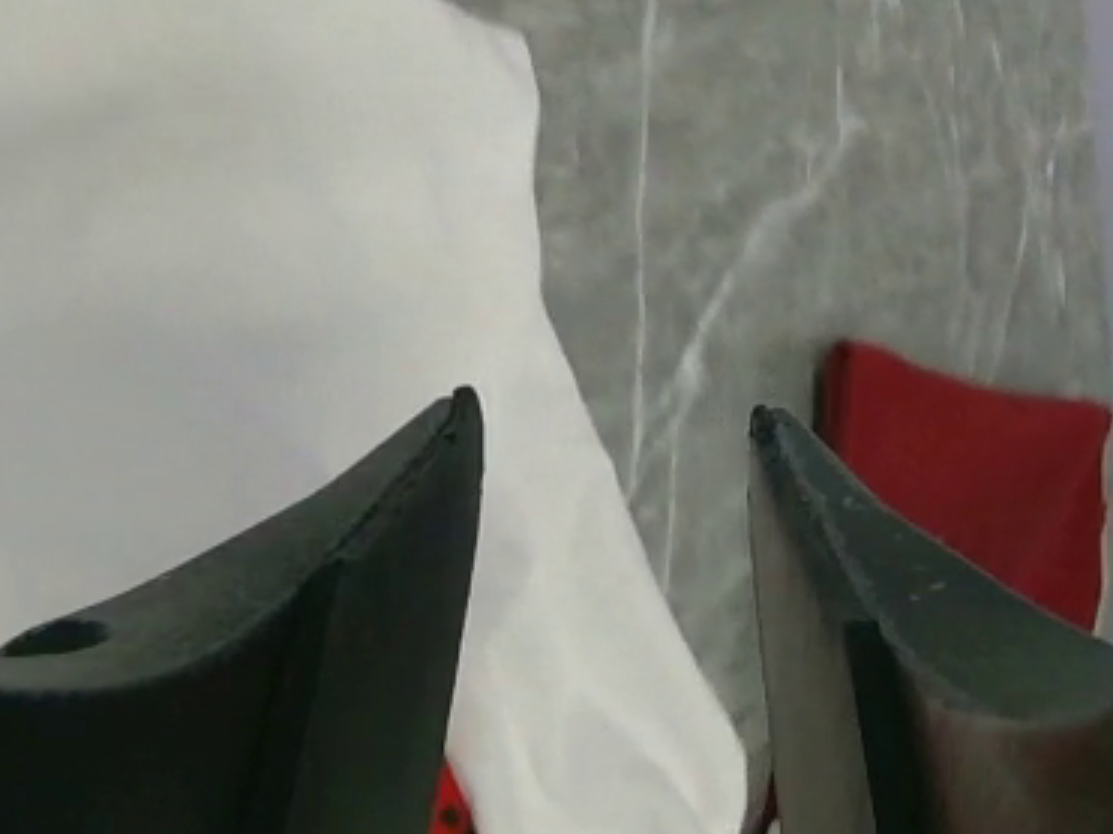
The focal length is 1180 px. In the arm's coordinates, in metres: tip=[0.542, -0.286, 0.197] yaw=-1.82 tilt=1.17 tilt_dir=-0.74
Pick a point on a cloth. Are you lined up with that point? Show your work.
Cloth: pixel (118, 199)
Going straight down, the gripper lands at: (62, 395)
Offset right in the picture ≈ 0.011 m
Offset up in the picture ≈ 0.047 m
Picture right, in the arm's axes = (cos(yaw), sin(yaw)) = (cos(-1.82), sin(-1.82)) = (-0.247, -0.969)
Picture up, in the arm's axes = (-sin(yaw), cos(yaw)) = (0.969, -0.247)
Move = offset right × picture right + offset up × picture up = 0.011 × (-0.247, -0.969) + 0.047 × (0.969, -0.247) = (0.043, -0.022) m
New position = tip + move = (0.542, -0.286) + (0.043, -0.022) = (0.585, -0.308) m
Length of the move = √(0.043² + (-0.022)²) = 0.048 m
Lined up (within 0.02 m)? 0.048 ≥ 0.02, so no
